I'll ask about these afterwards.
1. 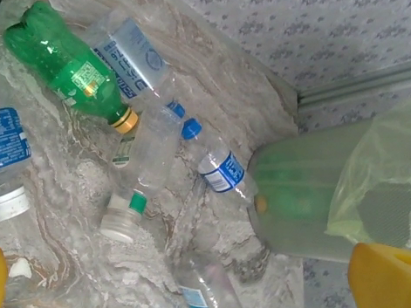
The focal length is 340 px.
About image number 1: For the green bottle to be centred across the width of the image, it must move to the right.
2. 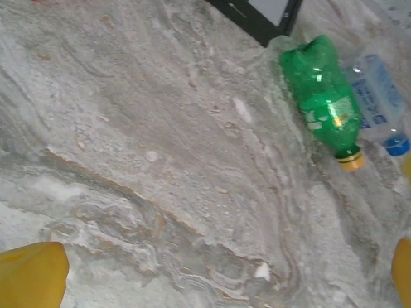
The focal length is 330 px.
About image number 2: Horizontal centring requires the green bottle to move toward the left.
